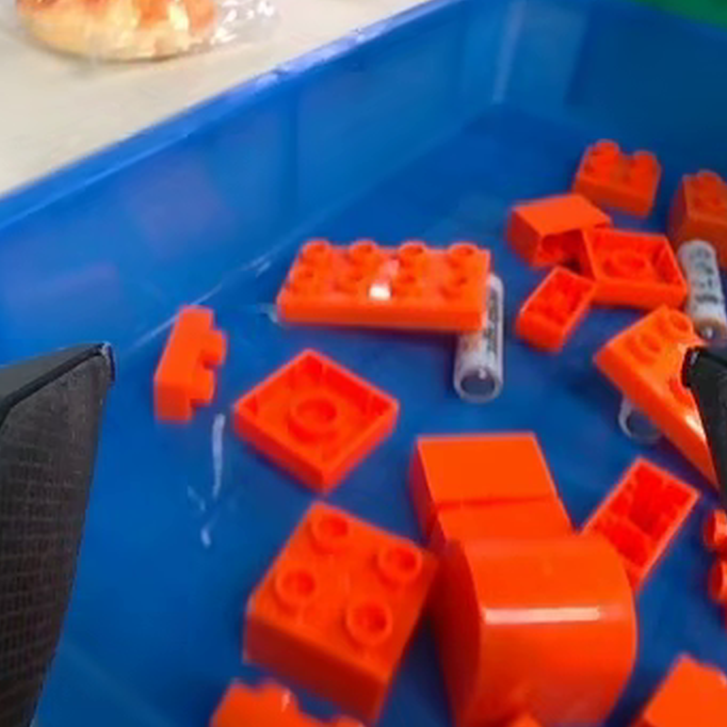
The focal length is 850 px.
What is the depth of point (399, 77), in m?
0.316
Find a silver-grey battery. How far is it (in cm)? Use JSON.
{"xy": [478, 369], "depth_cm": 23.7}
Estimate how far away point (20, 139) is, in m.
0.342
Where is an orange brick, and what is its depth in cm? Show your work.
Pixel: (335, 608)
Edge pixels: (302, 685), (371, 527)
Size in pixels = sqrt((371 - 302)^2 + (685 - 527)^2) = 172 px
Actual size: about 3.5 cm
Distance from the camera = focal length * actual size / size in pixels = 850 * 3.5 / 172 = 17.3 cm
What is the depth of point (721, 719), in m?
0.160
